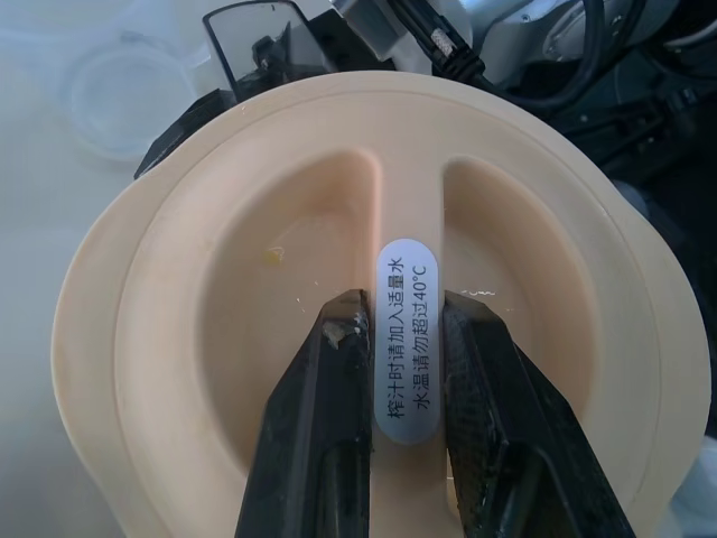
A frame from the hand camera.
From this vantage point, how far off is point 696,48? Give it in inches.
11.4 inches

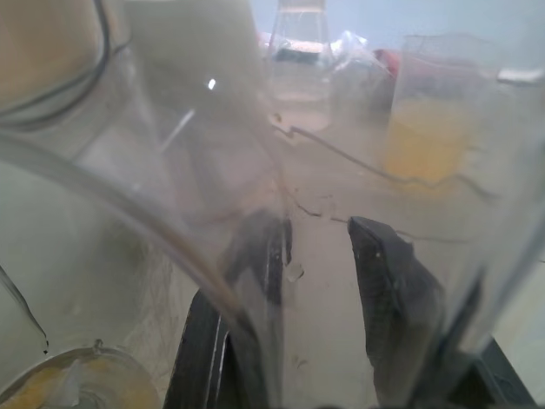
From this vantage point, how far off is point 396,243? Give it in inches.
3.1 inches

